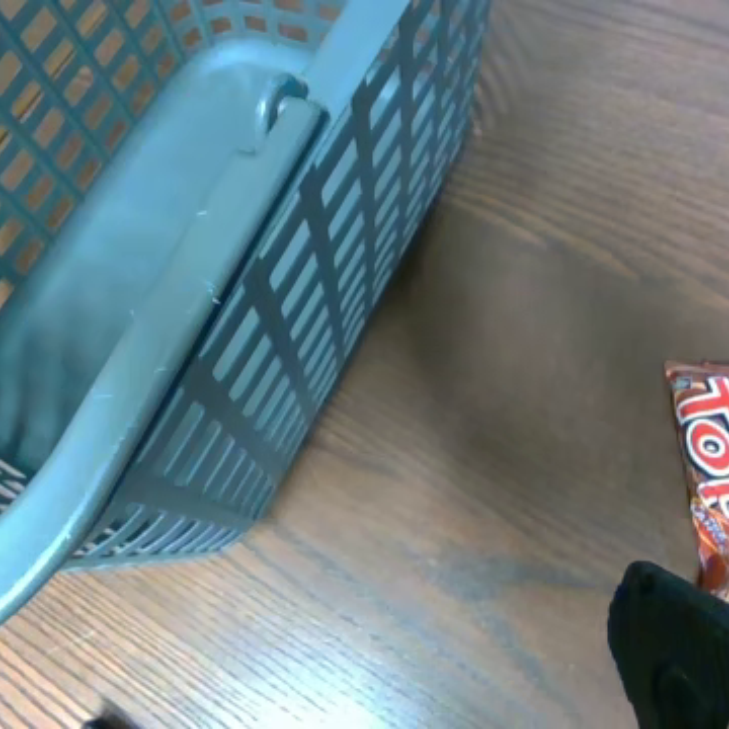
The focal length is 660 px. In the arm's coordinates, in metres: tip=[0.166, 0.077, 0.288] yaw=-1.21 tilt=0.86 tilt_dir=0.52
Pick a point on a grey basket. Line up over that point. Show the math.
Grey basket: at (29, 219)
Going straight down, the gripper lands at: (386, 628)
Offset right in the image ≈ -0.224 m
Offset up in the image ≈ 0.252 m
Image right, in the arm's axes = (cos(yaw), sin(yaw)) = (cos(-1.21), sin(-1.21)) = (0.353, -0.936)
Image up, in the arm's axes = (-sin(yaw), cos(yaw)) = (0.936, 0.353)
Move = offset right × image right + offset up × image up = -0.224 × (0.353, -0.936) + 0.252 × (0.936, 0.353) = (0.157, 0.299) m
Target = tip + move = (0.166, 0.077) + (0.157, 0.299) = (0.323, 0.376) m
Length of the move = √(0.157² + 0.299²) = 0.338 m
Lined up before the move (within 0.02 m)? 0.338 ≥ 0.02, so no
